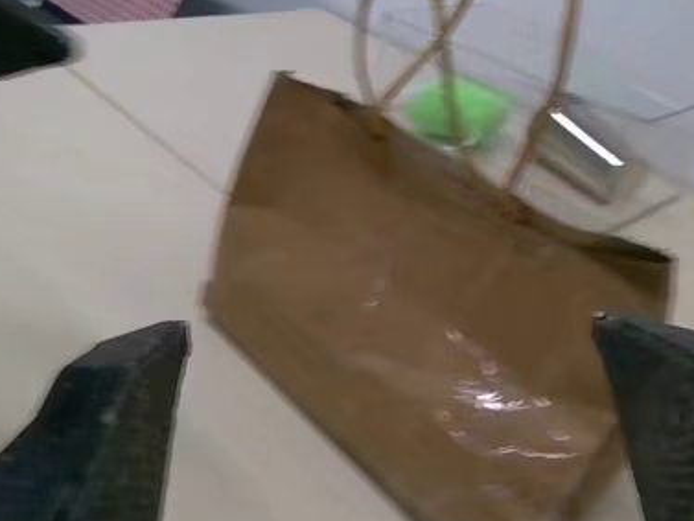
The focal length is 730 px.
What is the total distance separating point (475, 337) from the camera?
0.961 ft

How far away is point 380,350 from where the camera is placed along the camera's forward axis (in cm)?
31.1

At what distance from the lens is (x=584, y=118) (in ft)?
2.01

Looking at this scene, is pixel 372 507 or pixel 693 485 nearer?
pixel 693 485

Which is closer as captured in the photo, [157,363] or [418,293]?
[157,363]

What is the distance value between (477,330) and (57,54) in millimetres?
185

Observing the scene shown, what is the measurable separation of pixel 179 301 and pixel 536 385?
0.20 metres

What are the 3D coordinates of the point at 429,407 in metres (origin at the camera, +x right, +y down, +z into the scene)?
(0.034, 0.061, 0.298)

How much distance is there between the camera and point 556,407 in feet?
0.91

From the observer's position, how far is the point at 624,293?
0.27 m

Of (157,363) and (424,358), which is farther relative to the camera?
(424,358)

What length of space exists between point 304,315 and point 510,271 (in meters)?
0.10

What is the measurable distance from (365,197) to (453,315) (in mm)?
64

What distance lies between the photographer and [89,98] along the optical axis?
1.930 ft

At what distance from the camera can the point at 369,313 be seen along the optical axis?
315 millimetres

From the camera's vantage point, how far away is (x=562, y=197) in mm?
590

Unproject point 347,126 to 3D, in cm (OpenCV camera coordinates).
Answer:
(0.0, -5.8, 31.7)

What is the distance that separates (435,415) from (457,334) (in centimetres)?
3.4

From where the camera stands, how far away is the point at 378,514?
29.5 centimetres

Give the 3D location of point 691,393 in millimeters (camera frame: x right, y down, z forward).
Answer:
(37, 14, 78)

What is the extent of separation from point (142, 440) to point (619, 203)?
574 mm
